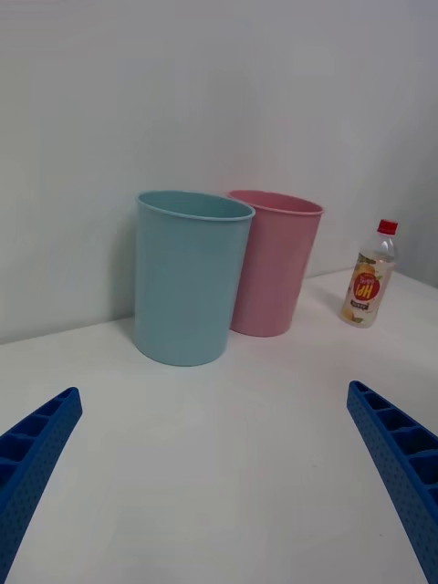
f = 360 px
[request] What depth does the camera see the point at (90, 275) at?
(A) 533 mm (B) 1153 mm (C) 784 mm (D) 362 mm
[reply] (A) 533 mm
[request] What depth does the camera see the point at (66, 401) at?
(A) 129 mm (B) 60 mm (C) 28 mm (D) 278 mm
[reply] (A) 129 mm
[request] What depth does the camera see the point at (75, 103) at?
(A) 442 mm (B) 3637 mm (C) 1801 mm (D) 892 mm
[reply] (A) 442 mm
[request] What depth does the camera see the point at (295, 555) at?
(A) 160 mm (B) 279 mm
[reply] (B) 279 mm
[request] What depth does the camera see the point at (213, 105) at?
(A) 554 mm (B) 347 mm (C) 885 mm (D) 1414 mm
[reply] (A) 554 mm
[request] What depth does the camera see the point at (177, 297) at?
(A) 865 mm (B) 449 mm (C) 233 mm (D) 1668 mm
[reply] (B) 449 mm
